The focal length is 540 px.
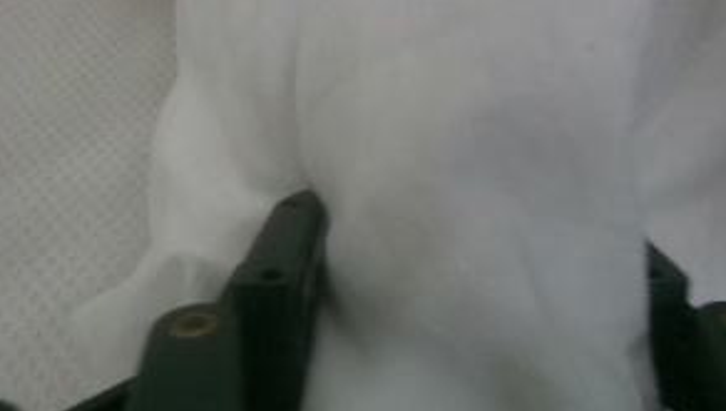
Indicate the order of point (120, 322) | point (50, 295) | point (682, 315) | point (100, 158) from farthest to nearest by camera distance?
point (100, 158) > point (50, 295) > point (120, 322) > point (682, 315)

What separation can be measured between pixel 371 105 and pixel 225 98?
0.047 m

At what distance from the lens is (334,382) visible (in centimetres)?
8.1

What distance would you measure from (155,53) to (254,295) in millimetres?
141

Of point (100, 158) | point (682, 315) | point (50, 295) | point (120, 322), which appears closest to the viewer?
point (682, 315)

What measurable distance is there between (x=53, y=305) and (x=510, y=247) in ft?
0.367

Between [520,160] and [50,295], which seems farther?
[50,295]

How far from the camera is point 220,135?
4.83 inches

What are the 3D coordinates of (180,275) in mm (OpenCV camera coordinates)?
(-37, 14, 111)

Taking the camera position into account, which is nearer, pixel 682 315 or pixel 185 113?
pixel 682 315

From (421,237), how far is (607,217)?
2.9 centimetres

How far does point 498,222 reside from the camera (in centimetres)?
8.0

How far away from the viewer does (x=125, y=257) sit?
0.140 meters

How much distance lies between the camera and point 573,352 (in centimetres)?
7.6

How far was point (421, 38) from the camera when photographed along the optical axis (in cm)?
9.0

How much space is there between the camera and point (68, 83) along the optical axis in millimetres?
175

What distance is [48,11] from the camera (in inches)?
7.61

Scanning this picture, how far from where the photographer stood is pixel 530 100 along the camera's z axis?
84mm

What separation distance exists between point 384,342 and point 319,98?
0.044m

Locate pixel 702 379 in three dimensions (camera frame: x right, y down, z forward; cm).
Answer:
(4.0, 2.1, 6.2)

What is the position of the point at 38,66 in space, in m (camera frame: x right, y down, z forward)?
(-0.105, -0.045, 0.178)

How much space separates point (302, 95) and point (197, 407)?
0.194 feet
